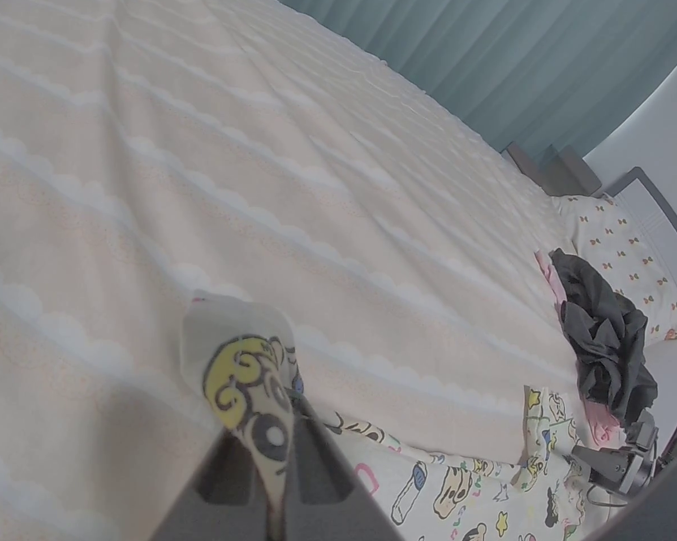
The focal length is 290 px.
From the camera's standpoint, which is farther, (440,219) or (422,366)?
(440,219)

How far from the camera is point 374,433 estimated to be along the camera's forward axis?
0.585 ft

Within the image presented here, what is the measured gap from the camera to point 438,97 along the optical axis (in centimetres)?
117.9

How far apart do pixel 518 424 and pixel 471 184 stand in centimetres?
45.3

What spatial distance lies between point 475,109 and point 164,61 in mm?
1383

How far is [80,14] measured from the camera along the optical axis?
7.48 inches

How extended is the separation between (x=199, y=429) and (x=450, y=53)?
4.670 ft

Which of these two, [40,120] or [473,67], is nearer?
[40,120]

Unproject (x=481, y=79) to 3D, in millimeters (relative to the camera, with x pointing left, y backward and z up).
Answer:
(-664, -1094, 801)

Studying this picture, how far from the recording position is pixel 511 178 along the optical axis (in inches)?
34.05

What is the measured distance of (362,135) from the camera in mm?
390

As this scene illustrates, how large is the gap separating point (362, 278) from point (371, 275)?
11mm

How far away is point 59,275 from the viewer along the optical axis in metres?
0.11

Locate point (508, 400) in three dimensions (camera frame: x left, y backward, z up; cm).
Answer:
(-18.7, -29.4, -14.1)

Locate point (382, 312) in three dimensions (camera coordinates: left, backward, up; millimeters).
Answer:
(-35, -239, -34)

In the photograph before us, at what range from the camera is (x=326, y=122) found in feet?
1.13

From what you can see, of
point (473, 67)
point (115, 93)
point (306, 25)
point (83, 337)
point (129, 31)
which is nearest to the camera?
point (83, 337)

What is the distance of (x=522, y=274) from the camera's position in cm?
49.0

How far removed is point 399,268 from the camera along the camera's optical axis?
10.96 inches

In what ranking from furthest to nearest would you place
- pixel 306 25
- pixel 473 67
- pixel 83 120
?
1. pixel 473 67
2. pixel 306 25
3. pixel 83 120

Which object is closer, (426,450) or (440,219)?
(426,450)

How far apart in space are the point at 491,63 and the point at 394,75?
636mm

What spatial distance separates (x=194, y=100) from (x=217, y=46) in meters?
0.16
